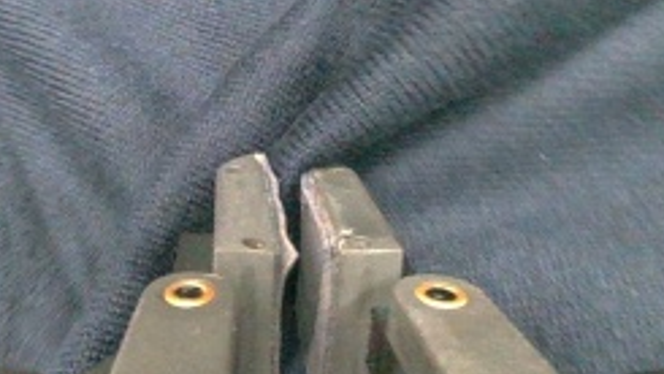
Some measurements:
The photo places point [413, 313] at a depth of 7 cm.
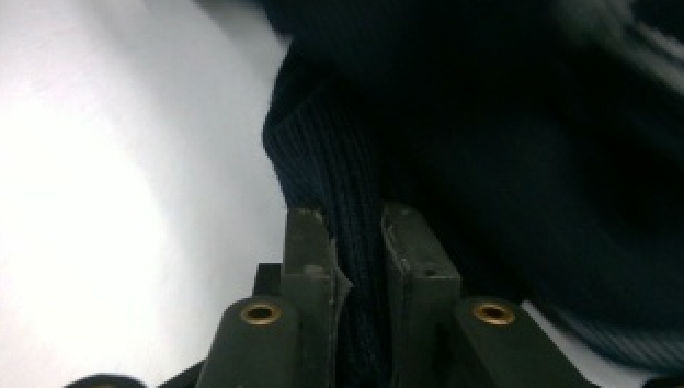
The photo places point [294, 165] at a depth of 10 cm.
